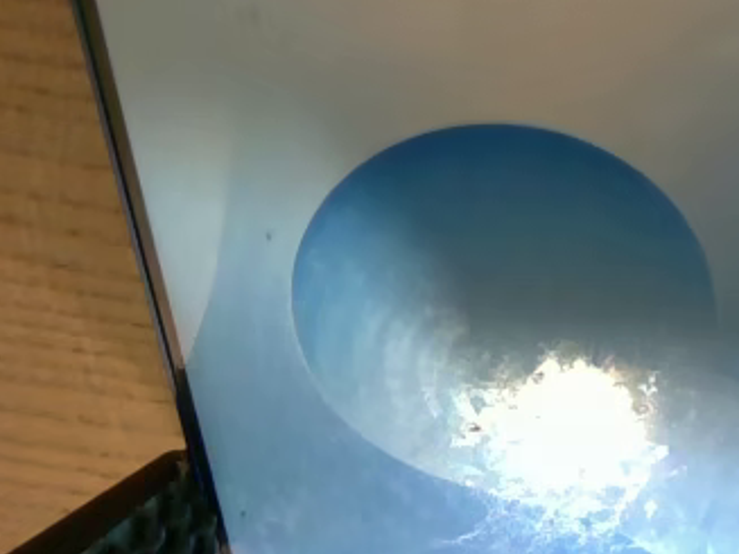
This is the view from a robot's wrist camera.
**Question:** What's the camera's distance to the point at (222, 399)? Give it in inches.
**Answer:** 3.4 in

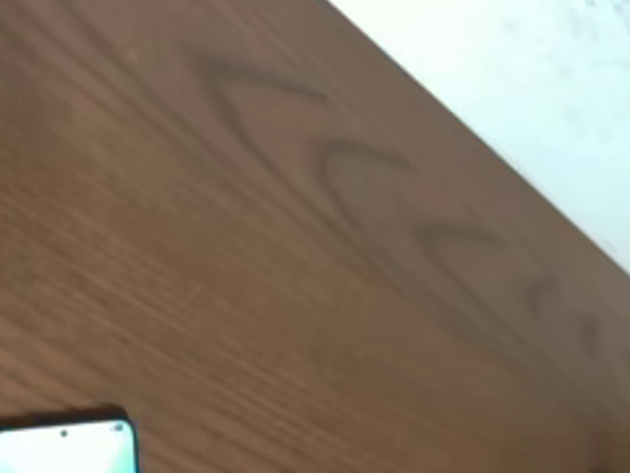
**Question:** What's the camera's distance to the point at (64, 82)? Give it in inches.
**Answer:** 15.6 in

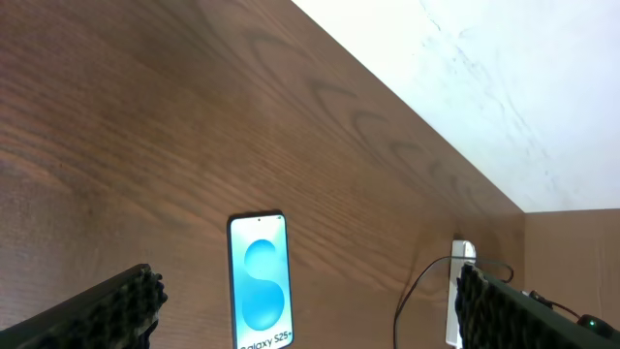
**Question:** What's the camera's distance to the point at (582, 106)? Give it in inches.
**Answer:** 20.5 in

